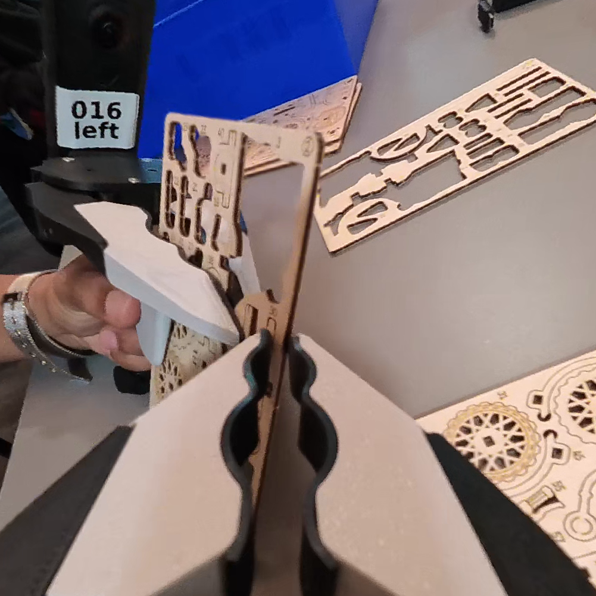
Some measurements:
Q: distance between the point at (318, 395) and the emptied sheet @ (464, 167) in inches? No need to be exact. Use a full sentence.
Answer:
Measured point to point, the point at (318, 395) and the emptied sheet @ (464, 167) are 9 inches apart.
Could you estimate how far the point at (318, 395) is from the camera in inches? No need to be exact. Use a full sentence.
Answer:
Measured from the camera, the point at (318, 395) is 4 inches away.
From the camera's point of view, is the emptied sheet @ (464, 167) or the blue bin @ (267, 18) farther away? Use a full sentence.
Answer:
Depth comparison of the blue bin @ (267, 18) and the emptied sheet @ (464, 167): the farther is the blue bin.
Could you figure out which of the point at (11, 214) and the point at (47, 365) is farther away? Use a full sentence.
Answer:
As for the point at (11, 214) and the point at (47, 365), the farther away is the point at (11, 214).
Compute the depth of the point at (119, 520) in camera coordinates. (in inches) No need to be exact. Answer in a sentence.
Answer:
The camera's distance to the point at (119, 520) comes out to 3 inches.
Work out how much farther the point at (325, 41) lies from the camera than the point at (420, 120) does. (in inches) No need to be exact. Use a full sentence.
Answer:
Along the optical axis, the point at (325, 41) lies beyond the point at (420, 120) by 3 inches.
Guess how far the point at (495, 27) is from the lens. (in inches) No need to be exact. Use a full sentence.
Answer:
From the viewpoint of this photo, the point at (495, 27) is 16 inches away.
